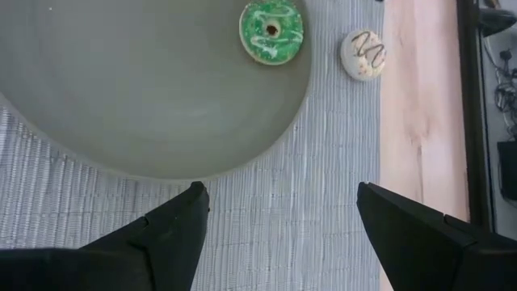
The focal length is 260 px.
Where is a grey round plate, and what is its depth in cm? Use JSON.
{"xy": [133, 80], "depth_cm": 16.2}
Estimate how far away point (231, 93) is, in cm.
19.0
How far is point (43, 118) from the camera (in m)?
0.128
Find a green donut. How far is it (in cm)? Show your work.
Pixel: (270, 23)
Edge pixels: (240, 35), (303, 30)
Apparent size = sqrt((303 - 240)^2 + (35 - 30)^2) = 63 px
Actual size: about 4.7 cm
Depth = focal length * actual size / apparent size = 260 * 4.7 / 63 = 19.4 cm
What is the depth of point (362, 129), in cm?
25.5
